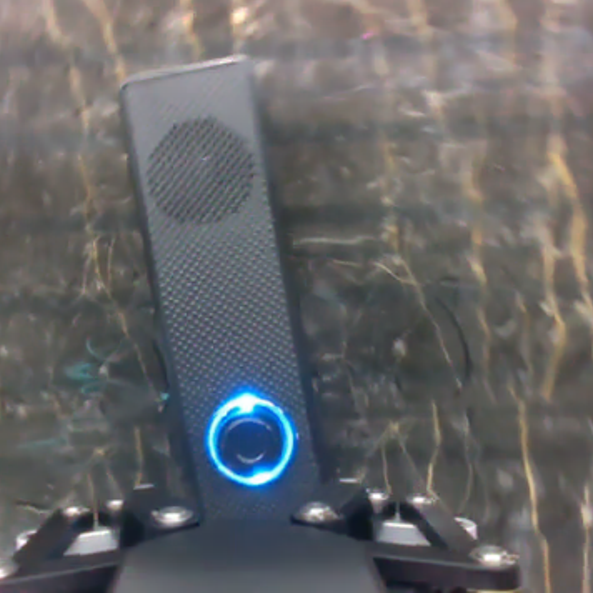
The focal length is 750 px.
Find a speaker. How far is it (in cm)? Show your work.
Location: (240, 390)
Edges: (158, 306), (289, 284)
Size in the image = √((289 - 158)² + (306 - 284)²) = 133 px
Actual size ≈ 5.6 cm
Depth = focal length × actual size / size in the image = 750 × 5.6 / 133 = 31.6 cm
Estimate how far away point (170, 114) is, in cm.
31.3
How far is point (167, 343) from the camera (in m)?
0.316
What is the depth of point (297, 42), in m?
0.360
